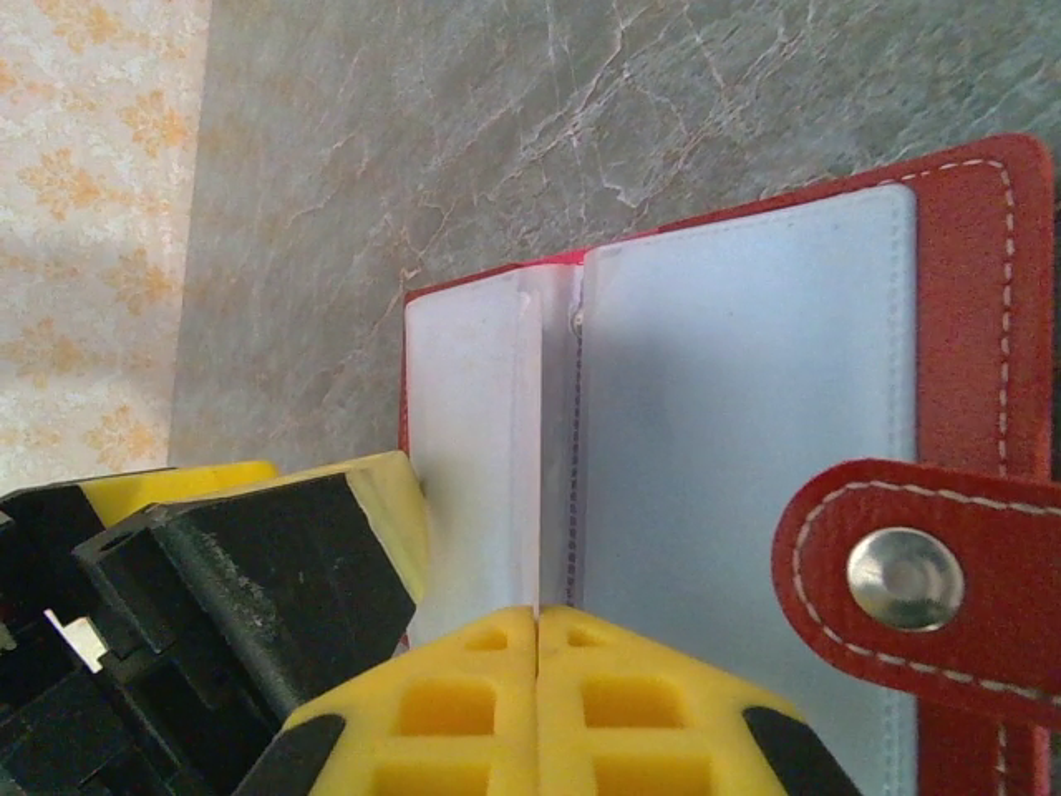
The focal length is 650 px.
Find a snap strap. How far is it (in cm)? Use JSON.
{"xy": [904, 581], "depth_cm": 5.7}
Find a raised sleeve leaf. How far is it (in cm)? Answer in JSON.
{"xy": [473, 448], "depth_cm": 13.5}
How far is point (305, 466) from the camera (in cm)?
27.7
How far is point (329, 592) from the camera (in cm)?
13.1
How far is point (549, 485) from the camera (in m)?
0.12
